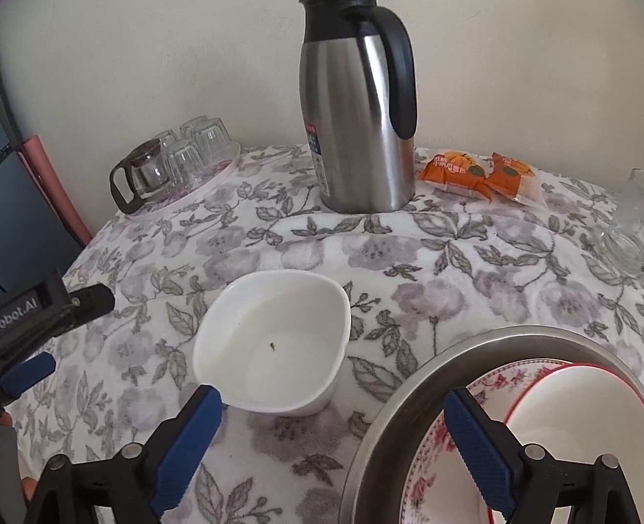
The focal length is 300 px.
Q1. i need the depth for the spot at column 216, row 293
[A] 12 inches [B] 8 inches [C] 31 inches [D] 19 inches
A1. A

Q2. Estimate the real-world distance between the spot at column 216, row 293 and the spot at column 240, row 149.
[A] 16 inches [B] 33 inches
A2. A

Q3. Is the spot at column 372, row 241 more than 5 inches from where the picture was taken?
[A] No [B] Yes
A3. B

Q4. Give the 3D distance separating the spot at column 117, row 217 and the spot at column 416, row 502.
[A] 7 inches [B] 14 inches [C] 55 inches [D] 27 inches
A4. D

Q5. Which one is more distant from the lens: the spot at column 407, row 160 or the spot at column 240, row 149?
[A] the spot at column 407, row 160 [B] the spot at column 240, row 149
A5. B

